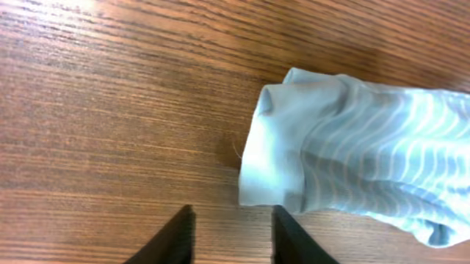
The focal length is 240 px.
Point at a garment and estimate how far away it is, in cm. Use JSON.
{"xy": [358, 147], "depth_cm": 12.9}
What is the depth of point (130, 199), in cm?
13.3
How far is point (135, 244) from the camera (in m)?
0.147
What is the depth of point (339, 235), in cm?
17.6
